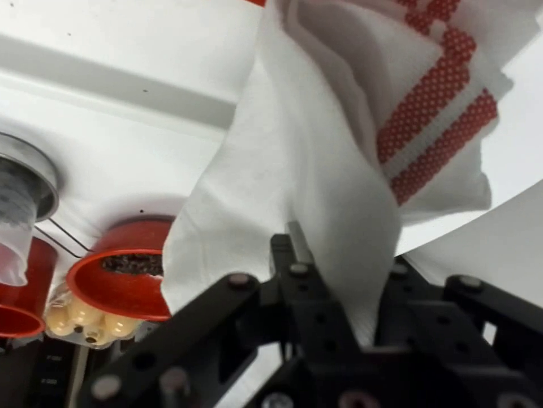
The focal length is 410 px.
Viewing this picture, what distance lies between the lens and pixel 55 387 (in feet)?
5.968

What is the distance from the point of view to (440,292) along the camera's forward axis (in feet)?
0.416

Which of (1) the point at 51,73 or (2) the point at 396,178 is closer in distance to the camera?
(2) the point at 396,178

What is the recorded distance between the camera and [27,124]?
0.981ft

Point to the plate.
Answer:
[257, 3]

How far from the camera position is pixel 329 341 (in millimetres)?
91

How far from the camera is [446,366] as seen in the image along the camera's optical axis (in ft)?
0.284

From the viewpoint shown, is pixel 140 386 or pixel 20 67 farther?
pixel 20 67

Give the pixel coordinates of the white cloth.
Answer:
(301, 164)

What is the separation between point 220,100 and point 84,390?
232mm

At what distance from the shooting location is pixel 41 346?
1878 millimetres

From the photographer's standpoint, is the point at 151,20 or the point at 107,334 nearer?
the point at 151,20

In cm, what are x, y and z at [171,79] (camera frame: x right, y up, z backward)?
(-6.6, 8.1, -26.8)

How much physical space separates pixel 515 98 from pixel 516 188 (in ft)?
0.393

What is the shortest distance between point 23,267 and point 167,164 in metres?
0.142

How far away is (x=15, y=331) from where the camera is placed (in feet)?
1.389

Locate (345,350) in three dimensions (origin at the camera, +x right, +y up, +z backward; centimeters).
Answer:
(1.5, -3.1, -8.8)

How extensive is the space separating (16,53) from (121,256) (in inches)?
10.39

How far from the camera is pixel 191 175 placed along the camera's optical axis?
354 millimetres
